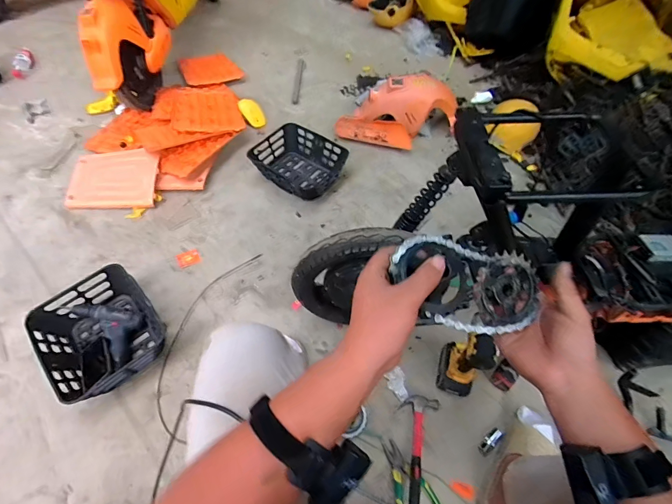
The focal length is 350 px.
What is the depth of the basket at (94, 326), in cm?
93.7
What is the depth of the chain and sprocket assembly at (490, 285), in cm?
38.4
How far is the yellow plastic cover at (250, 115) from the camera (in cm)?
144.3
